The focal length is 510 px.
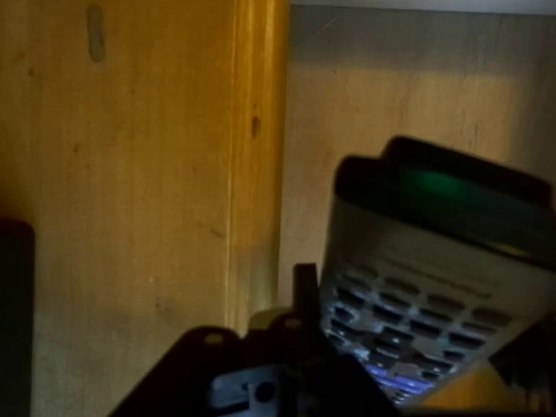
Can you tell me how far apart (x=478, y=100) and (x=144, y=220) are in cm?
21.4

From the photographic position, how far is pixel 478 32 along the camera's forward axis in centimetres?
30.3

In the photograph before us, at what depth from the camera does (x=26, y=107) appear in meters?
0.206

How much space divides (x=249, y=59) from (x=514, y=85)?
0.188 metres

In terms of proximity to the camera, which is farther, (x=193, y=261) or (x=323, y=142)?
(x=323, y=142)

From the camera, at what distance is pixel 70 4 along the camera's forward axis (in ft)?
0.643

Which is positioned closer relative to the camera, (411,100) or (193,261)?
(193,261)

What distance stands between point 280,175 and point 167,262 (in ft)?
0.188

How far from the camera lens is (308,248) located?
1.125 ft

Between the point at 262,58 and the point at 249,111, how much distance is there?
0.020m

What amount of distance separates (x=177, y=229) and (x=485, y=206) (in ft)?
0.420

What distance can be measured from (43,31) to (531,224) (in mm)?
186

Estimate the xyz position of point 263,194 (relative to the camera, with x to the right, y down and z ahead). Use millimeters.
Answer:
(-5, -5, 201)

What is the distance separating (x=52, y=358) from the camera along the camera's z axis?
0.216 meters

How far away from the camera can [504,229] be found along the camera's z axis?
3.60 inches

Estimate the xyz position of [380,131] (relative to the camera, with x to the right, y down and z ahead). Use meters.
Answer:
(0.064, -0.048, 0.322)

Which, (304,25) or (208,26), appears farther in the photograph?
(304,25)

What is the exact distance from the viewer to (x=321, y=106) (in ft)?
1.076

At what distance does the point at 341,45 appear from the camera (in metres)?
0.320

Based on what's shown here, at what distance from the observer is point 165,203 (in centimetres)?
19.5

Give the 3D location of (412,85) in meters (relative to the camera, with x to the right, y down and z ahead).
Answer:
(0.082, -0.075, 0.314)
